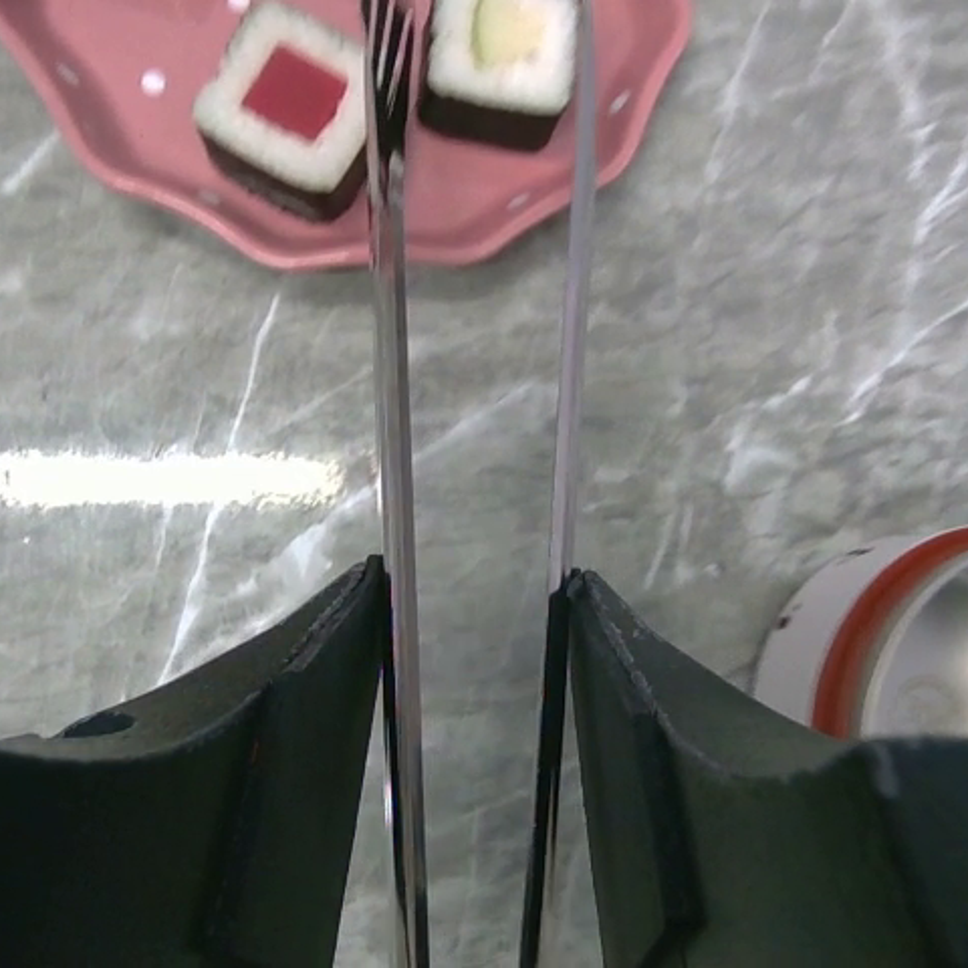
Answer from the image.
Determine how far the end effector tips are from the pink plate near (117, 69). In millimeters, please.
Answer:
approx. 181 mm
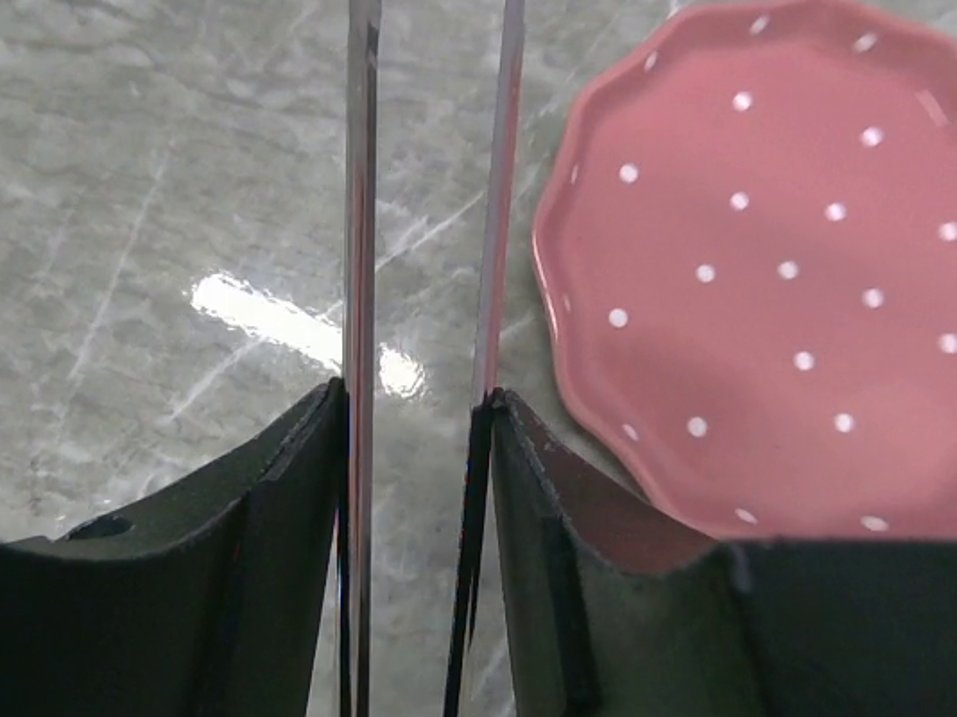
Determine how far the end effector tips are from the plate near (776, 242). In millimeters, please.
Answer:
approx. 161 mm
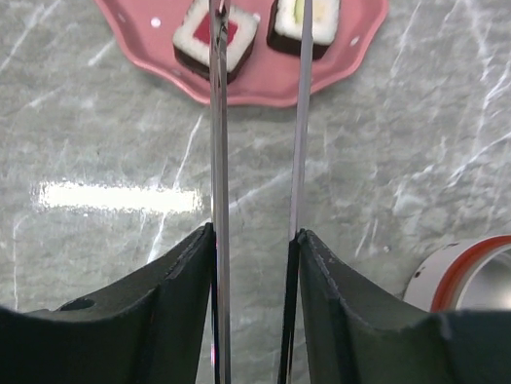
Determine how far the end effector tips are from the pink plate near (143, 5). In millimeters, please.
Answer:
approx. 185 mm
